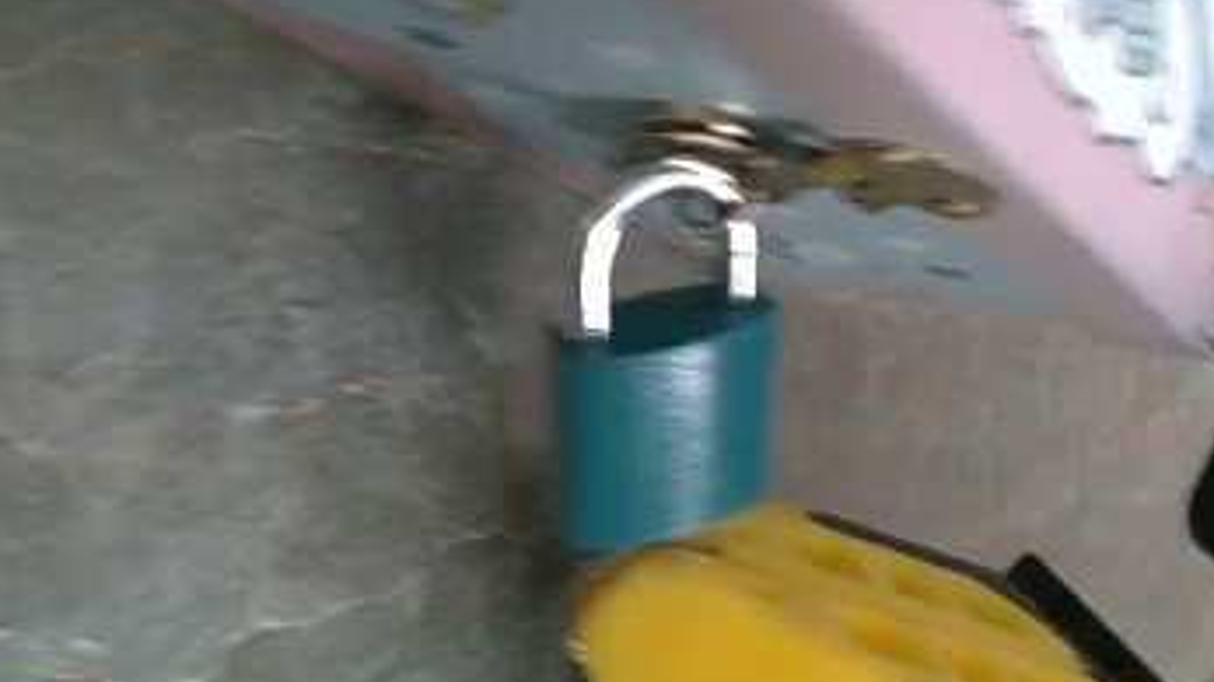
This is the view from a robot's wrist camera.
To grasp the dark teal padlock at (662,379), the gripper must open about 2.3 cm.
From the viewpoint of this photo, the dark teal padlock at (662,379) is 13.9 cm away.
